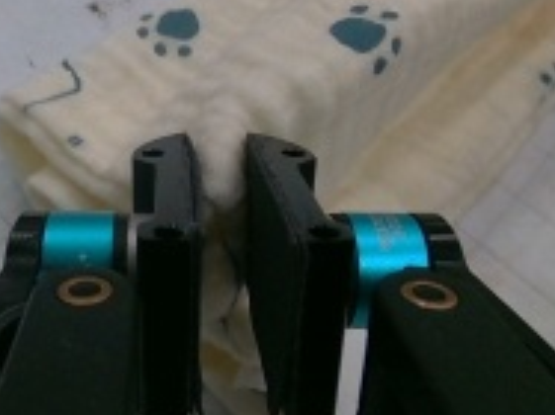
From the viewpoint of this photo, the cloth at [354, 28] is 5.2 in away.
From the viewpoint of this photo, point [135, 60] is 5.0 in away.
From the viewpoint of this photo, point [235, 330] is 3.8 in away.
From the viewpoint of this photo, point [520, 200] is 6.9 in away.
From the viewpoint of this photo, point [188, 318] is 3.0 in away.
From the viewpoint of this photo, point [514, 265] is 6.4 in away.
